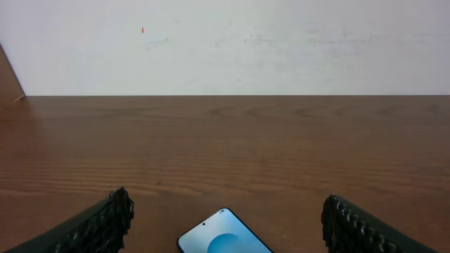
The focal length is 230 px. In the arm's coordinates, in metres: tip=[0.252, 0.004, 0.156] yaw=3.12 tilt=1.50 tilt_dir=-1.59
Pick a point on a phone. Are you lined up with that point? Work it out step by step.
Phone: pixel (221, 235)
Going straight down, the gripper lands: below the image
Error right in the image: about -0.005 m
Error up in the image: about 0.097 m
Image right, in the arm's axes = (cos(yaw), sin(yaw)) = (cos(3.12), sin(3.12)) = (-1.000, 0.022)
Image up, in the arm's axes = (-sin(yaw), cos(yaw)) = (-0.022, -1.000)
Move = error right * image right + error up * image up = -0.005 * (-1.000, 0.022) + 0.097 * (-0.022, -1.000) = (0.003, -0.097) m
New position = tip + move = (0.252, 0.004) + (0.003, -0.097) = (0.255, -0.093) m
Length of the move = sqrt(0.003^2 + (-0.097)^2) = 0.097 m
Lined up (within 0.02 m)? 0.097 >= 0.02, so no
